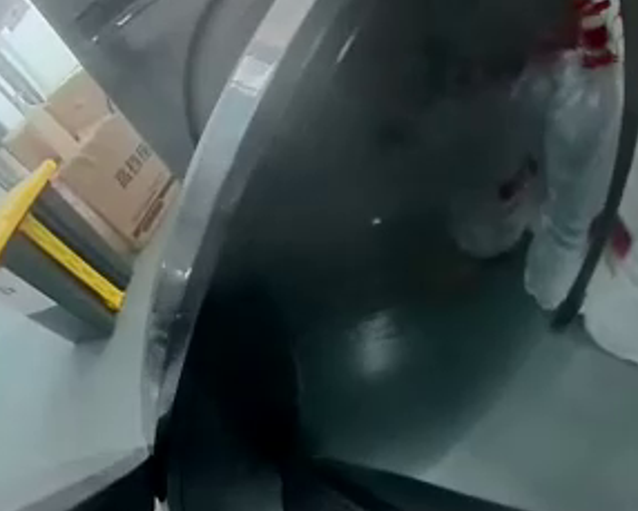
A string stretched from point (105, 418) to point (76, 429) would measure 14 cm.
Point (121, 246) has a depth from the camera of 123 cm.
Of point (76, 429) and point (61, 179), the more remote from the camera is point (61, 179).
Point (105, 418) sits 83 cm from the camera.
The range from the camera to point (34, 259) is 78 cm.
